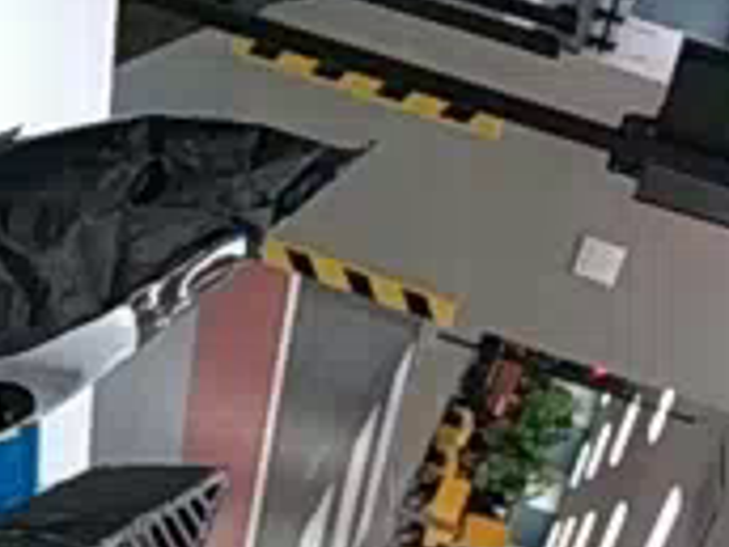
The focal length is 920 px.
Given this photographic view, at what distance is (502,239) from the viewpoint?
265.5cm

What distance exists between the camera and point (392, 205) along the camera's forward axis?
2.725 m

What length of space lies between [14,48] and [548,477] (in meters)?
8.612

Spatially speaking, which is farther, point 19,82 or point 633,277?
point 633,277

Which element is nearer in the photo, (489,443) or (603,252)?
(603,252)

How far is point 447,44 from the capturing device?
286.5 cm

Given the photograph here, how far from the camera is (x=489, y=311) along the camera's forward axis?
2762 mm

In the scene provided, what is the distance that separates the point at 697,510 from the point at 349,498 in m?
2.645

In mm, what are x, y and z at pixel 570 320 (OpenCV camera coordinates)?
(615, 140, 2692)

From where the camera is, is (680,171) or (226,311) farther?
(226,311)

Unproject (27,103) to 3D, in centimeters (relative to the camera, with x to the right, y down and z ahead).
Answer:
(-21.1, -11.1, 64.0)

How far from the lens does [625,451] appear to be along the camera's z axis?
7.859 metres

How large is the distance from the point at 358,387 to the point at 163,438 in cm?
295.7

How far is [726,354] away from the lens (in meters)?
2.561

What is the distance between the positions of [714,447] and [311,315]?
2.975 meters

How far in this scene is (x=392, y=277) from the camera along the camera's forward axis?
2808 mm

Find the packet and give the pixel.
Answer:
(40, 239)

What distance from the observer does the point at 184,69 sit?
8.272ft
